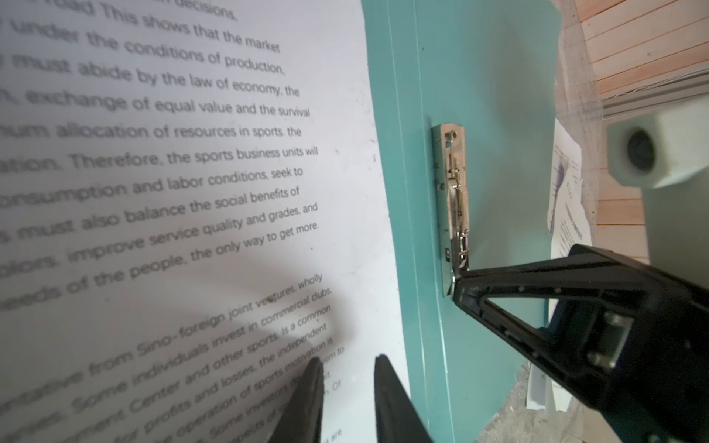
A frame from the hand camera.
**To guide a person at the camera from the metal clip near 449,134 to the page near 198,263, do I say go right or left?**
left

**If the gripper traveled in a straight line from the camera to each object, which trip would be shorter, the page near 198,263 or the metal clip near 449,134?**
the page

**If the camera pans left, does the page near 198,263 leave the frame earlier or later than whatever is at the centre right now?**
later

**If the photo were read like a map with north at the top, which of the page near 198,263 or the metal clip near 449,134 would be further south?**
the page

